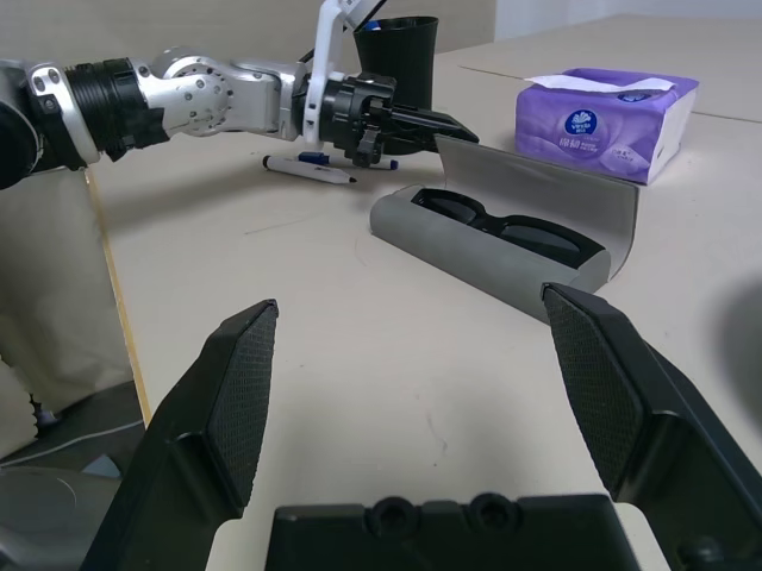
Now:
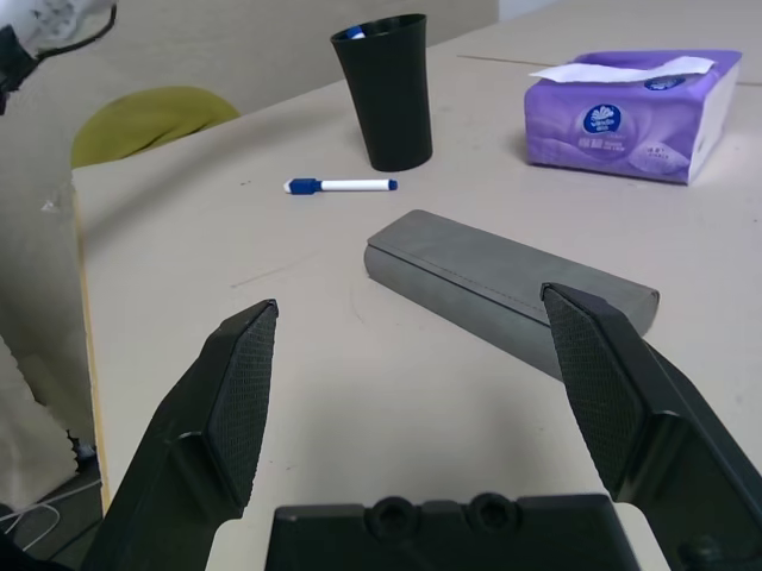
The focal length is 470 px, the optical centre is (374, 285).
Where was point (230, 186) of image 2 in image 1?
[240, 154]
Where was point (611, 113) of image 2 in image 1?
[589, 118]
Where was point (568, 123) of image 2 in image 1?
[552, 123]
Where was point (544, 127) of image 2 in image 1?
[532, 126]
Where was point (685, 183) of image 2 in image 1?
[644, 183]
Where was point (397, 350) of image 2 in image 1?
[396, 287]
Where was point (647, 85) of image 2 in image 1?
[620, 96]
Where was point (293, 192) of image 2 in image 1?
[302, 161]
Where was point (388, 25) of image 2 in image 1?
[404, 23]
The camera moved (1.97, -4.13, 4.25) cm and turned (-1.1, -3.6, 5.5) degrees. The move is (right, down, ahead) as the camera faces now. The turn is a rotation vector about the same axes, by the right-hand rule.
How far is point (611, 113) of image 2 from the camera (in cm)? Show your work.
Same point in image 1: (589, 118)
Lens distortion: small
Without the rotation = (589, 118) rotated by (1.1, 3.6, -5.5) degrees = (609, 80)
Parallax in y = 80 - 113 = -33 px
Pixels from centre = 80 - 285 = -205 px
Depth = (focal length * move down - pixels from centre * move ahead) / parallax = (470 * (-4.13) - (-205) * 4.25) / (-33) = (-1941.1 - (-871.25)) / (-33) = -1069.85 / (-33) = 32.4 cm
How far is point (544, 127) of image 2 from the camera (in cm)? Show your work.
Same point in image 1: (532, 126)
Lens distortion: small
Without the rotation = (532, 126) rotated by (1.1, 3.6, -5.5) degrees = (550, 96)
Parallax in y = 96 - 127 = -31 px
Pixels from centre = 96 - 285 = -189 px
Depth = (focal length * move down - pixels from centre * move ahead) / parallax = (470 * (-4.13) - (-189) * 4.25) / (-31) = (-1941.1 - (-803.25)) / (-31) = -1137.85 / (-31) = 36.7 cm
